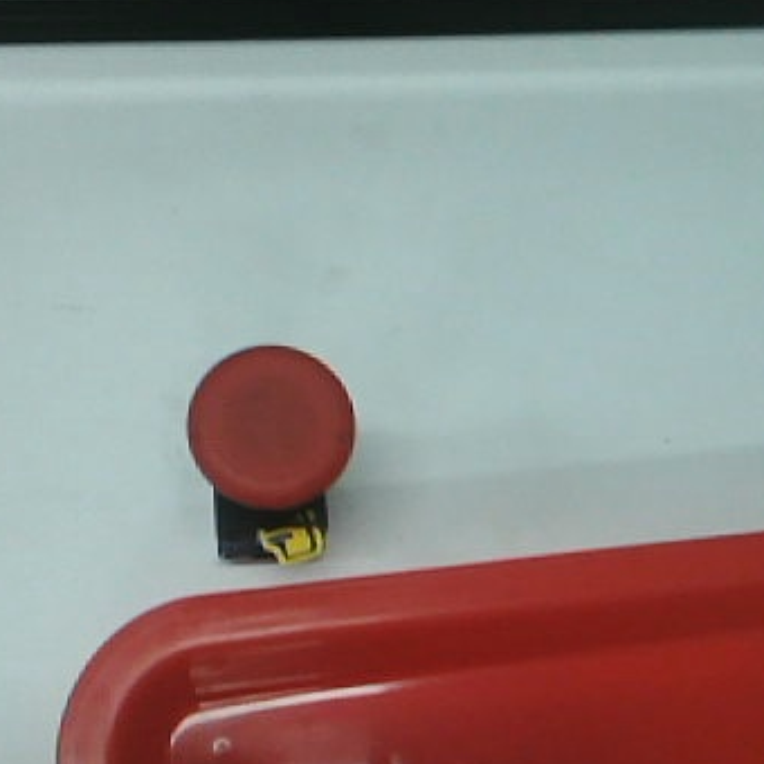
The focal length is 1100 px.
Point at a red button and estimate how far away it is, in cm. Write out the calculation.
Pixel: (273, 425)
Edges: (192, 455), (351, 455)
Apparent size = 351 - 192 = 159 px
True size ~ 3.6 cm
Depth = focal length * true size / apparent size = 1100 * 3.6 / 159 = 24.9 cm
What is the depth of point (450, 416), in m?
0.339
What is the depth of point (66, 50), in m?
0.362
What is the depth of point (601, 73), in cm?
38.3
